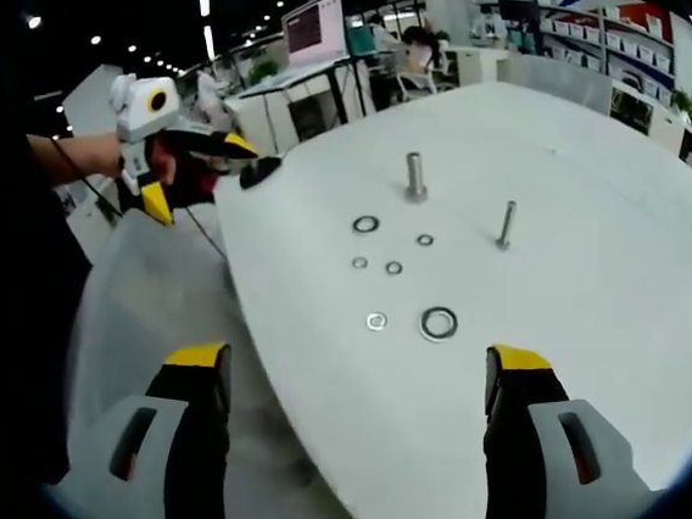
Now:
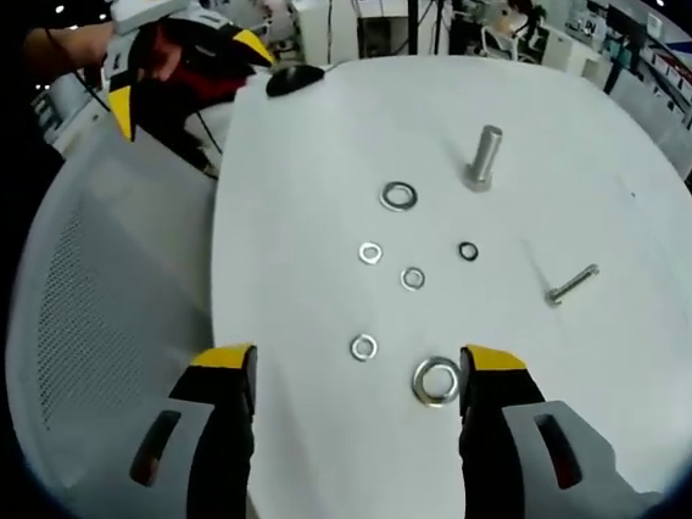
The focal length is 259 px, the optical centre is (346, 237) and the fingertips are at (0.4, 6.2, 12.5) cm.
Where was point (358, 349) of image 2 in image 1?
[372, 324]
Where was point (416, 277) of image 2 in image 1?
[395, 267]
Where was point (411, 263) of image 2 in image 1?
[389, 260]
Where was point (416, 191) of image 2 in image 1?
[376, 218]
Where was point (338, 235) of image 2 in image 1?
[332, 261]
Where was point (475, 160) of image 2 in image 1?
[410, 181]
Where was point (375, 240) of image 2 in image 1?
[359, 255]
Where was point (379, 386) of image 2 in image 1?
[397, 341]
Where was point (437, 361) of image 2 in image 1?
[431, 310]
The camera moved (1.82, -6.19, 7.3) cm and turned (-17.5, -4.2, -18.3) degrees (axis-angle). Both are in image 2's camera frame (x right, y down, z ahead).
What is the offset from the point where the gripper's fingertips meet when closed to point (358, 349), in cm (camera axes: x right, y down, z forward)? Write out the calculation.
Same point in image 1: (372, 324)
Lens distortion: small
With the camera's turn undone = (372, 324) rotated by (17.5, 4.2, 18.3) degrees = (374, 250)
Disparity in y = 250 - 349 = -99 px
Pixels from centre = 250 - 237 = 13 px
Depth = (focal length * move down - pixels from centre * move ahead) / disparity = (259 * (-6.19) - 13 * 7.3) / (-99) = (-1603.21 - 94.9) / (-99) = -1698.11 / (-99) = 17.2 cm
Right of the camera: about 0.8 cm
Down from the camera: about 7.9 cm
From the fingertips = (right, down, depth) - fingertips = (0.8, 7.9, 17.2) - (0.4, 6.2, 12.5) = (0.4, 1.7, 4.7) cm
Would closing now pinch that exact spot? no
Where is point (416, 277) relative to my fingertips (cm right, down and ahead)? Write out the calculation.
Same point in image 1: (395, 267)
Lens distortion: small
With the camera's turn undone = (395, 267) rotated by (17.5, 4.2, 18.3) degrees = (415, 206)
Disparity in y = 206 - 277 = -71 px
Pixels from centre = 206 - 237 = -31 px
Depth = (focal length * move down - pixels from centre * move ahead) / disparity = (259 * (-6.19) - (-31) * 7.3) / (-71) = (-1603.21 - (-226.3)) / (-71) = -1376.91 / (-71) = 19.4 cm
Right of the camera = (x - centre x) * depth / focal length = (416 - 346) * 19.4 / 259 = 5.2 cm
Down from the camera = (y - centre y) * depth / focal length = (277 - 237) * 19.4 / 259 = 3.0 cm
From the fingertips = (right, down, depth) - fingertips = (5.2, 3.0, 19.4) - (0.4, 6.2, 12.5) = (4.8, -3.2, 6.9) cm
Would closing now pinch that exact spot? no
